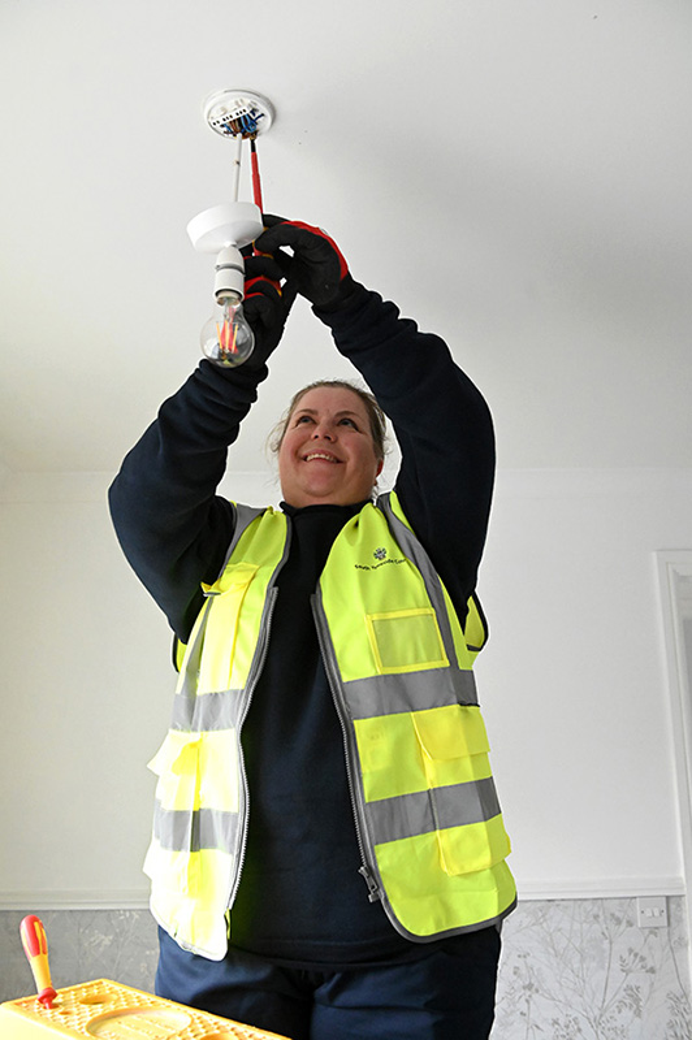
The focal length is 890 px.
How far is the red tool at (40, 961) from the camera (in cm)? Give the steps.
Opposite edges: (29, 915), (47, 1008)
Real size across the line of sight ~ 8.8 cm
Size in the image = sqrt((47 - 29)**2 + (1008 - 915)**2) = 95 px
Depth = focal length * real size / size in the image = 890 * 8.8 / 95 = 82.4 cm
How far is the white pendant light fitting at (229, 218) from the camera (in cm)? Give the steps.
Opposite edges: (238, 89), (213, 364)
Real size across the line of sight ~ 32.7 cm
Size in the image = sqrt((238 - 213)**2 + (364 - 89)**2) = 276 px
Depth = focal length * real size / size in the image = 890 * 32.7 / 276 = 105.4 cm
